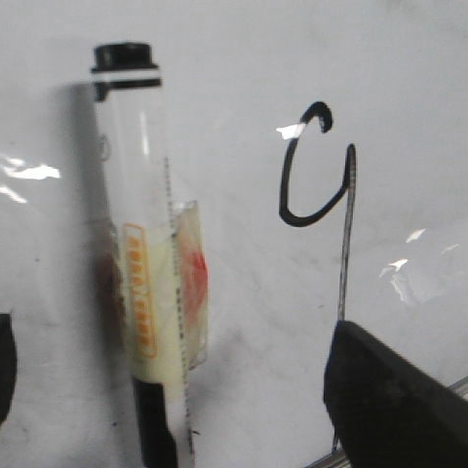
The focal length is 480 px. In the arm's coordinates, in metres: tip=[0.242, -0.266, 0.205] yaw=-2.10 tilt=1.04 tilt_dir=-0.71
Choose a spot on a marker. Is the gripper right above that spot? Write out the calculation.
Marker: pixel (129, 92)
Where the gripper would land: (162, 362)
Gap right in the picture ≈ -0.025 m
Gap up in the picture ≈ 0.039 m
Picture right, in the arm's axes = (cos(yaw), sin(yaw)) = (cos(-2.10), sin(-2.10)) = (-0.505, -0.863)
Picture up, in the arm's axes = (-sin(yaw), cos(yaw)) = (0.863, -0.505)
Move = gap right × picture right + gap up × picture up = -0.025 × (-0.505, -0.863) + 0.039 × (0.863, -0.505) = (0.046, 0.002) m
New position = tip + move = (0.242, -0.266) + (0.046, 0.002) = (0.288, -0.264) m
Distance to move = √(0.046² + 0.002²) = 0.046 m
Lined up (within 0.02 m)? 0.046 ≥ 0.02, so no
